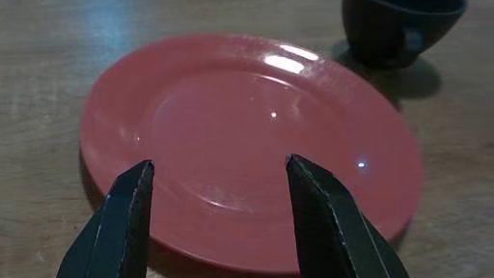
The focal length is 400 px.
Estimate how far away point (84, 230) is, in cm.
7.9
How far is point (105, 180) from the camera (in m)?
0.21
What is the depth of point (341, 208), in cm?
8.1
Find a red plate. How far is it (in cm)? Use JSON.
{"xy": [214, 107], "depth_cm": 28.3}
